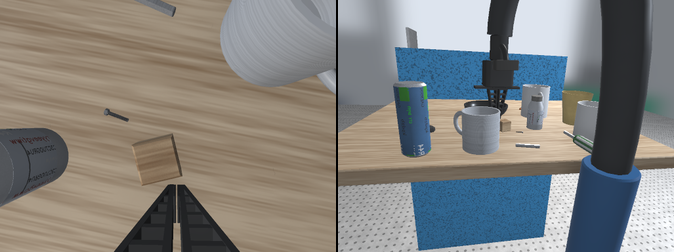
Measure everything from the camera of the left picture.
The Euclidean distance from the cube at (x=157, y=159) to the mug at (x=281, y=41) measures 9 centimetres.
Comparing how far the bolt at (x=115, y=115) and the mug at (x=281, y=41) are from the camera, the farther is the bolt.
From the lens, the point at (x=73, y=78) is about 15 centimetres away.
Seen from the camera, the cube at (x=157, y=159) lies at a depth of 13 centimetres.
